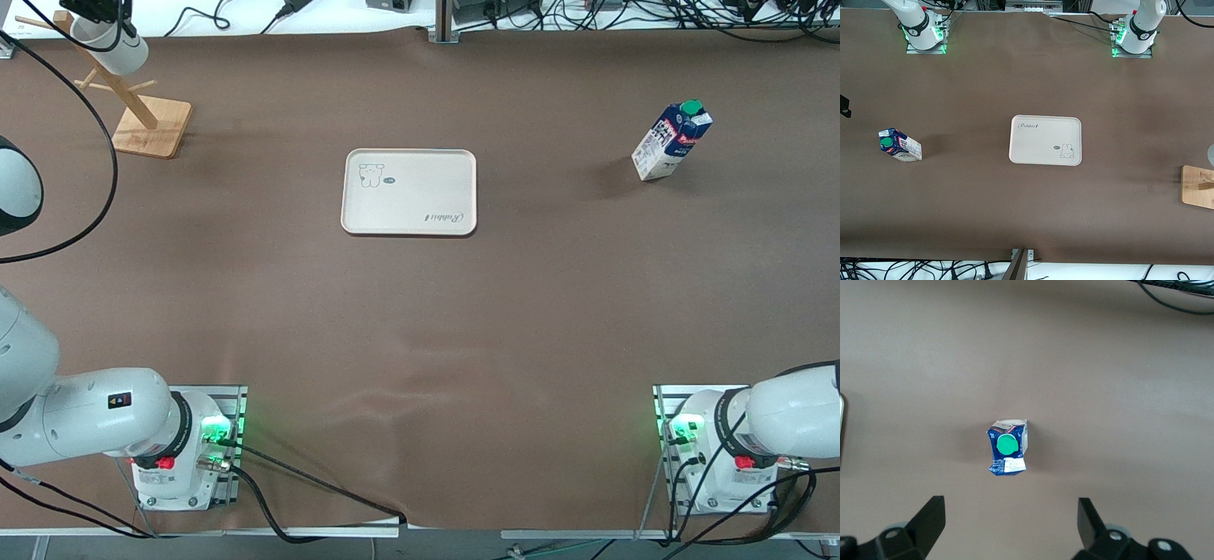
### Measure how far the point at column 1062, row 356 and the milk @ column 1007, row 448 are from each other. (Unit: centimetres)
It's about 29.0 cm.

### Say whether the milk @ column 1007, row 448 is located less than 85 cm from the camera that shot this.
yes

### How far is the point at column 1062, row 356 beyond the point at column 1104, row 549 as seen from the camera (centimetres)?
Around 45.1 cm deeper.

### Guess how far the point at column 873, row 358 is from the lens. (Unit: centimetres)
I'd say 54.5 cm.

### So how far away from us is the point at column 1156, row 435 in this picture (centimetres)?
Its depth is about 56.2 cm.

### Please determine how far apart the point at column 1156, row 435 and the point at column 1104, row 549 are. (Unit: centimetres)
approx 54.9 cm

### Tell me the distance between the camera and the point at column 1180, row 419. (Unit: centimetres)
I'd estimate 55.9 cm.

